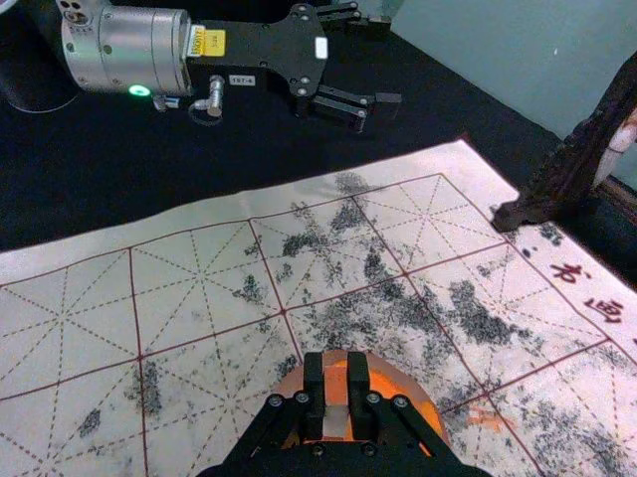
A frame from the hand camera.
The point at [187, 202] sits 14.0 in from the camera.
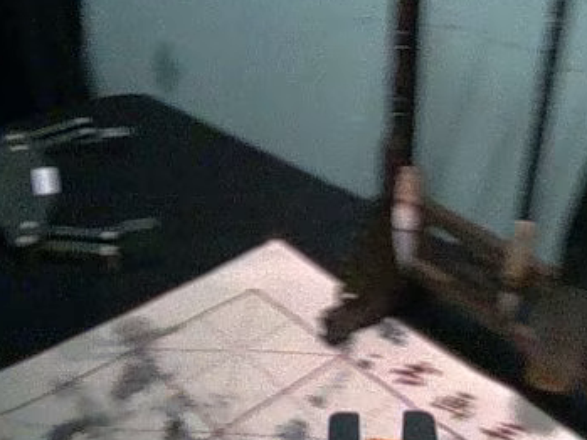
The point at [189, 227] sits 23.2 in from the camera.
